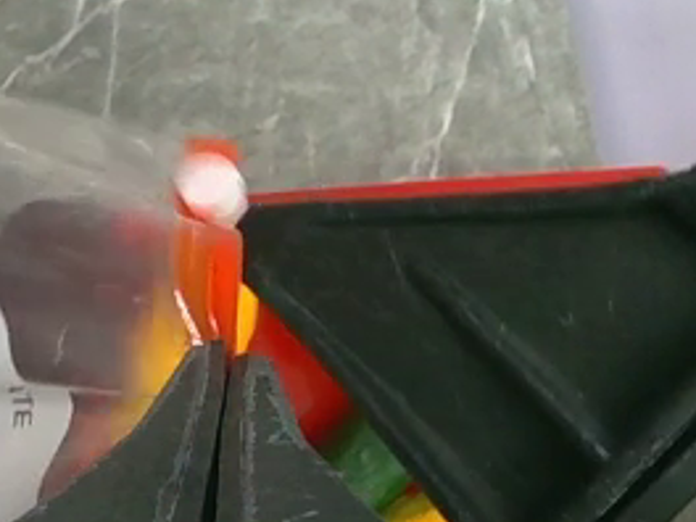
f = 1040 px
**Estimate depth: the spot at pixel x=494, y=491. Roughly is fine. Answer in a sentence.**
It's about 160 mm away.

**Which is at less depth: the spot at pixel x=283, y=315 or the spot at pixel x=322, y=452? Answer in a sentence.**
The spot at pixel x=283, y=315 is closest.

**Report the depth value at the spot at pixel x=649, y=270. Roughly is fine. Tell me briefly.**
Maybe 155 mm.

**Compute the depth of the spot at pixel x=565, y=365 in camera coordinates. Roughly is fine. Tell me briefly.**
Maybe 158 mm.

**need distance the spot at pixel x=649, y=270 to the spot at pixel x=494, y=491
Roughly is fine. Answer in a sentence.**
It comes to 41 mm.

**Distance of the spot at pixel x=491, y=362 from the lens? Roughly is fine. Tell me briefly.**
Roughly 162 mm from the viewpoint.

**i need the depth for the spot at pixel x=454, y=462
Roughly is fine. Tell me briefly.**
Close to 162 mm.

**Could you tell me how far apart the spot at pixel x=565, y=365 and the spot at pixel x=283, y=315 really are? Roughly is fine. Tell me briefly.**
Somewhere around 47 mm.

